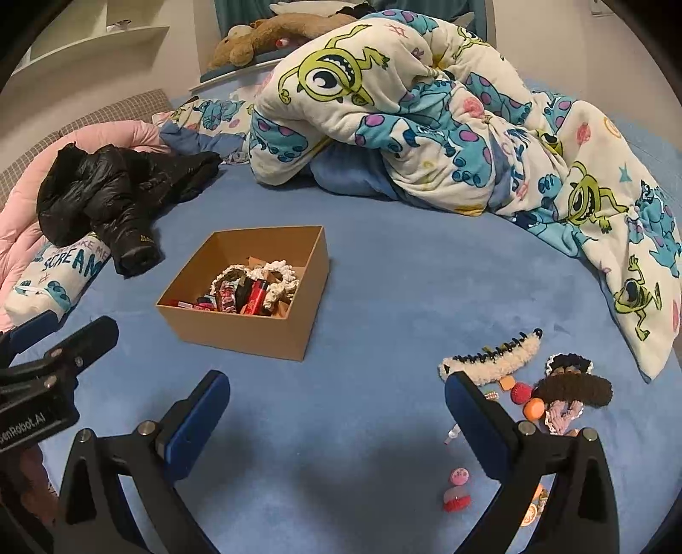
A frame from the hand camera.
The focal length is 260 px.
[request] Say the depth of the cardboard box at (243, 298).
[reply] 33.6cm
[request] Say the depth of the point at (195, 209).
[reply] 70.6cm
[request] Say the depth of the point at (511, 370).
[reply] 23.4cm
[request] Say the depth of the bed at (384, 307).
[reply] 35.1cm
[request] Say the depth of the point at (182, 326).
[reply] 30.7cm
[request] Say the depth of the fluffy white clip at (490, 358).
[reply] 24.2cm
